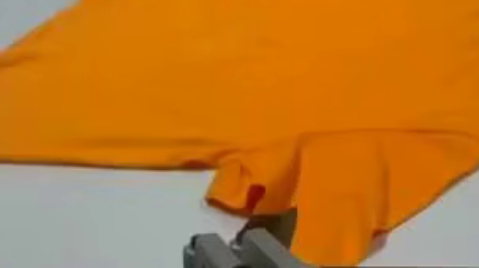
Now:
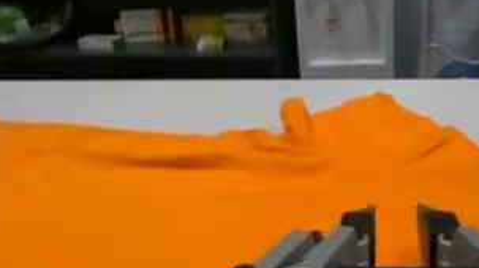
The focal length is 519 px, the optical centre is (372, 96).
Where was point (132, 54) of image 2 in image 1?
out of view
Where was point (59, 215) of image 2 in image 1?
[193, 25]
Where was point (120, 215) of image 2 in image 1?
[231, 25]
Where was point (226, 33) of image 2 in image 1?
out of view
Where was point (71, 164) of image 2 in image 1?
[190, 2]
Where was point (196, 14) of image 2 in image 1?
out of view
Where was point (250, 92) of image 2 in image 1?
out of view
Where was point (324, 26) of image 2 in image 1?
out of view
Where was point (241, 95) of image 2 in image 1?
out of view
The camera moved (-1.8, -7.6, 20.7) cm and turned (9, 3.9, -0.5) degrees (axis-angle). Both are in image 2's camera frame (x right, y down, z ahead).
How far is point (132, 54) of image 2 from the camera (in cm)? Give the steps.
In image 1: out of view, so can't triangulate
Depth ≈ 174.4 cm
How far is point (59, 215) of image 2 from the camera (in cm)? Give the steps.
In image 1: (193, 25)
Lens distortion: small
Without the rotation = (193, 25) rotated by (-9, -3.9, 0.5) degrees = (155, 104)
Shift in y = 104 − 215 = -111 px
Pixels from centre = 104 − 96 = 8 px
Depth = (focal length × move down − pixels from centre × move ahead) ÷ shift = (519 × (-7.6) − 8 × 20.7) ÷ (-111) = (-3944.4 − 165.6) ÷ (-111) = -4110 ÷ (-111) = 37.0 cm
